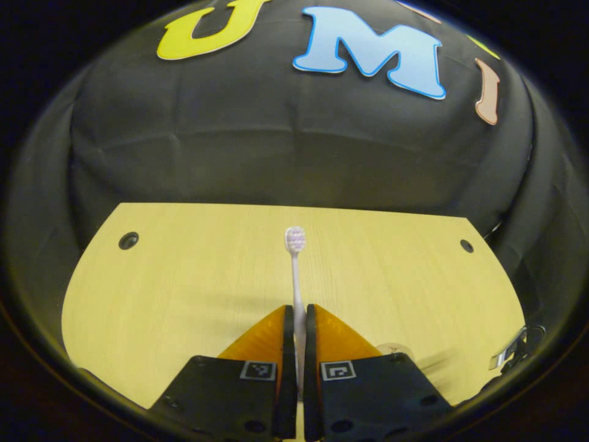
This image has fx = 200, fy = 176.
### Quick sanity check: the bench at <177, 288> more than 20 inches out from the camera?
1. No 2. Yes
1.

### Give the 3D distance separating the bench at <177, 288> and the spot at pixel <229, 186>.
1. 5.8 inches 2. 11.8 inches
2.

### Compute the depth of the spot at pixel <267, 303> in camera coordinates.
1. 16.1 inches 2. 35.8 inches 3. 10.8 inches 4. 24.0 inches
3.

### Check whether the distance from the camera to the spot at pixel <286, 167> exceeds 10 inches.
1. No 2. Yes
2.

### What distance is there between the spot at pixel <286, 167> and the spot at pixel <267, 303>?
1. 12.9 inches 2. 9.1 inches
1.

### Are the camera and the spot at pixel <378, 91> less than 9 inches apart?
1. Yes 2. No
2.

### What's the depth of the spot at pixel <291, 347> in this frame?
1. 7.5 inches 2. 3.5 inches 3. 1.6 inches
2.

